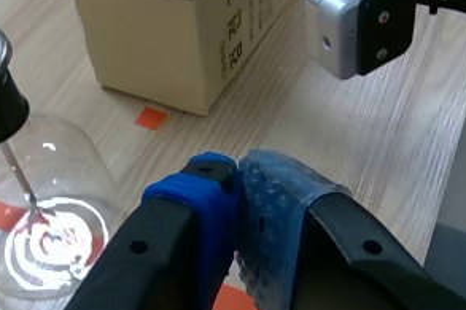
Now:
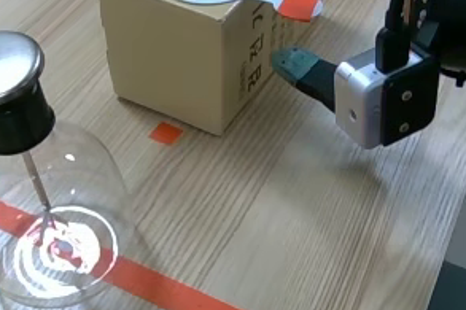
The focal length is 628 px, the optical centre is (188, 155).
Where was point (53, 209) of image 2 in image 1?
[40, 201]
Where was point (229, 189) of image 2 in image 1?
hidden
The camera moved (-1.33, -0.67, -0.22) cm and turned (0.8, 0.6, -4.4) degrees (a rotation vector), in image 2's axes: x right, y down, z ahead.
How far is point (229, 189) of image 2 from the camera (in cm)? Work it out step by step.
In image 1: hidden, so can't triangulate
Depth ≈ 42.3 cm
